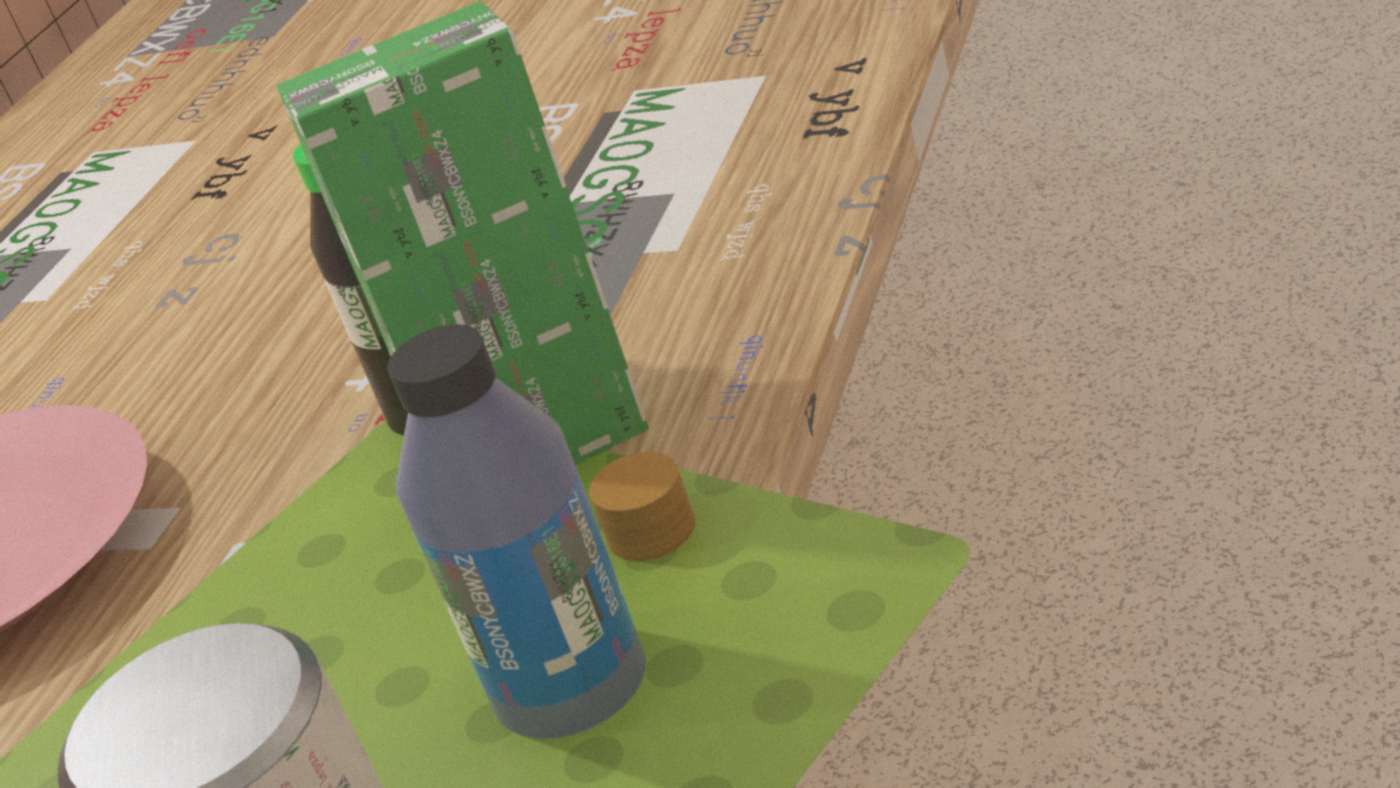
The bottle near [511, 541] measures 5.3 cm across.
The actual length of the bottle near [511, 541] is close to 14.4 cm.
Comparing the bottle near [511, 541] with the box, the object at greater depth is the box.
